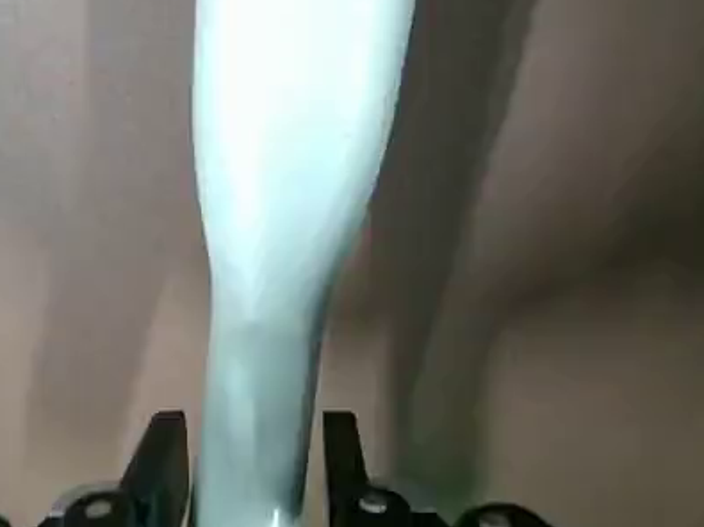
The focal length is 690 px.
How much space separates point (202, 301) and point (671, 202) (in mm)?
134

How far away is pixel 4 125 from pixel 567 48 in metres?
0.149

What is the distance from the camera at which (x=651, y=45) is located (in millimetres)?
175

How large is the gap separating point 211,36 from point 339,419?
0.081 m

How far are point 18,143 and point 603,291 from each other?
170 millimetres

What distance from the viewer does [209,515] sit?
14.1cm

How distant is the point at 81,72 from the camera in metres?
0.172

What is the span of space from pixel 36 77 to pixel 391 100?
0.103 meters

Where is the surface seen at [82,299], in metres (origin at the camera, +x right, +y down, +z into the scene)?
(-0.080, 0.011, 0.201)

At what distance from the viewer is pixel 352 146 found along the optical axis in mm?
122

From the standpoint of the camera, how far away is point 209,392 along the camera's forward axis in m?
0.139

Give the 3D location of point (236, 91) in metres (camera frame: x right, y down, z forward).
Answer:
(-0.020, -0.030, 0.118)

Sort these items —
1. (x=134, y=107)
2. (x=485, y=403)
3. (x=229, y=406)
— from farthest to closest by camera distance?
(x=485, y=403) > (x=134, y=107) > (x=229, y=406)

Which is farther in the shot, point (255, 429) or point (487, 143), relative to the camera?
point (487, 143)

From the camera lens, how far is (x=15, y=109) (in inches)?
6.90

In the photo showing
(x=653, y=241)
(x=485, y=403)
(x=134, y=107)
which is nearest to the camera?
(x=134, y=107)

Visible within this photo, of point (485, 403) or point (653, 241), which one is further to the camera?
point (485, 403)

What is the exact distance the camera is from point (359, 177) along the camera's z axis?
0.126 meters

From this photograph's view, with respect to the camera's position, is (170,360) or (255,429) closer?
(255,429)

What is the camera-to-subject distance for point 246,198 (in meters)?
0.123

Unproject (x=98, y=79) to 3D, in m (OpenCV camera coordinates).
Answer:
(-0.066, -0.048, 0.173)

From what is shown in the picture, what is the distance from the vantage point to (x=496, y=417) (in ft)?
0.734
